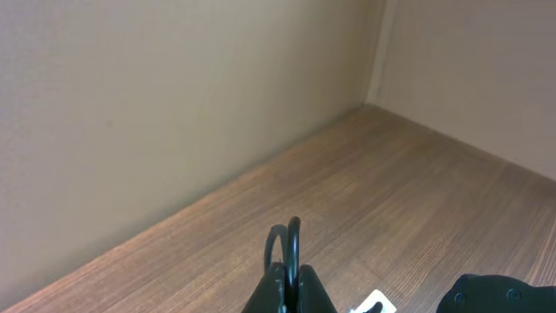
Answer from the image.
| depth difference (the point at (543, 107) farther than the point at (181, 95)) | 141 millimetres |
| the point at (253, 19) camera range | 566 millimetres |
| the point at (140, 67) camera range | 467 millimetres |
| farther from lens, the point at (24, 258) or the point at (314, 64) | the point at (314, 64) |
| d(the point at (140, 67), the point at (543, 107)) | 774 millimetres |
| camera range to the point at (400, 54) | 858 millimetres |
